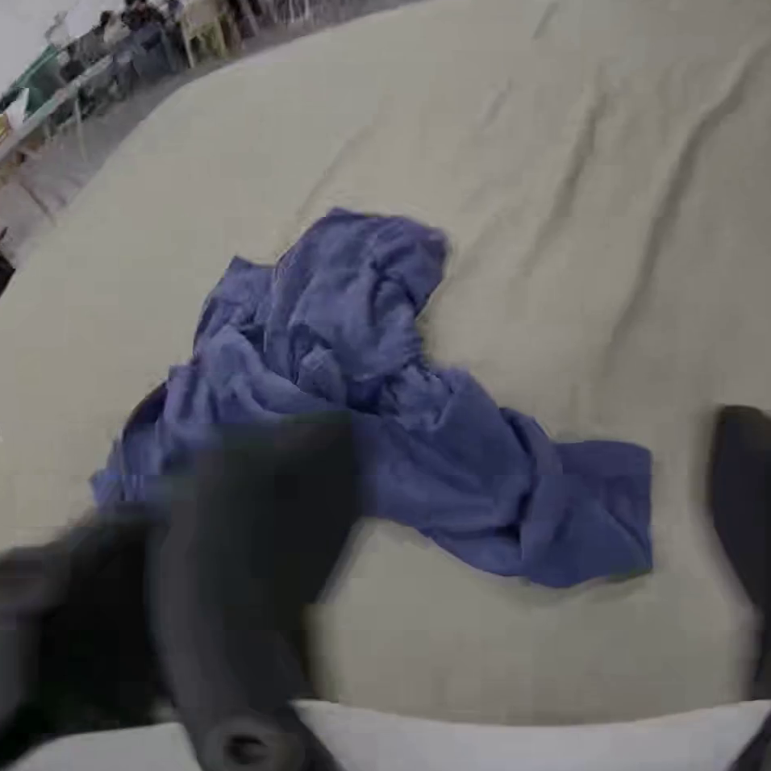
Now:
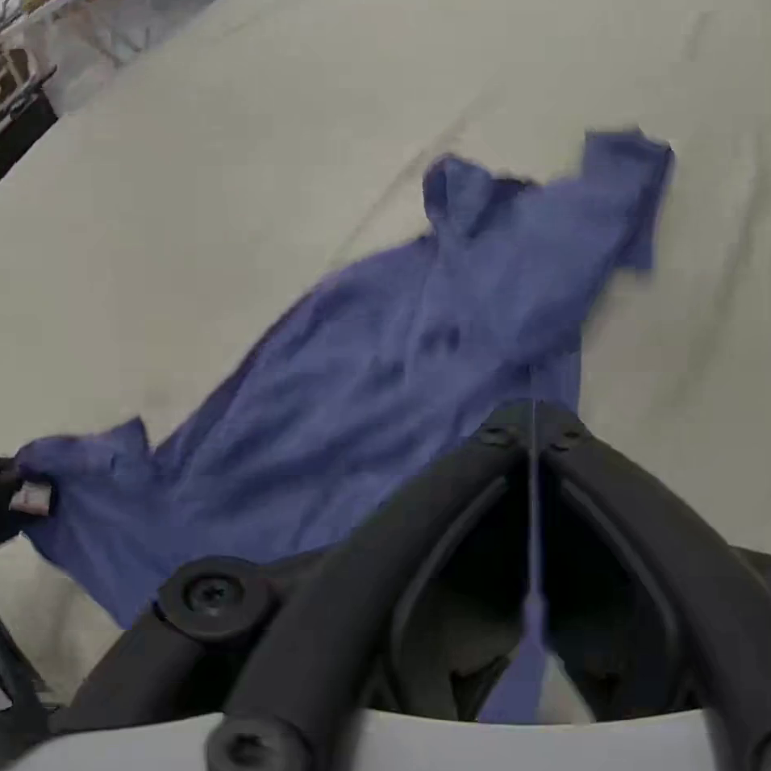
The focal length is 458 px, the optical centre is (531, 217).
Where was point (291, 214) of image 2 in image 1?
[252, 229]
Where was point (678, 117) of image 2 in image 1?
[533, 79]
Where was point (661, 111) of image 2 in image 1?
[519, 79]
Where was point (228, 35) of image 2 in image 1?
[166, 140]
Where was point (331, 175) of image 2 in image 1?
[276, 197]
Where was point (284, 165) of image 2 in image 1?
[239, 204]
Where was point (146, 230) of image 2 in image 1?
[138, 284]
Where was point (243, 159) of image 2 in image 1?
[206, 211]
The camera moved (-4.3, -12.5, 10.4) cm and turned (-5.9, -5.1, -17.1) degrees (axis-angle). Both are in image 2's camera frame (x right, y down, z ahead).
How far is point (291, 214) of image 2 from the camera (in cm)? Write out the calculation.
In image 1: (252, 229)
Lens distortion: too large to triangulate
Depth ≈ 39.9 cm
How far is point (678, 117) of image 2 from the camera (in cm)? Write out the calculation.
In image 1: (533, 79)
Lens distortion: small
Without the rotation = (533, 79) rotated by (5.9, 5.1, 17.1) degrees = (624, 38)
Disparity in y = 38 − 117 = -79 px
Pixels from centre = 38 − 217 = -179 px
Depth = (focal length × move down − pixels from centre × move ahead) / disparity = (458 × (-12.5) − (-179) × 10.4) / (-79) = (-5725 − (-1861.6)) / (-79) = -3863.4 / (-79) = 48.9 cm
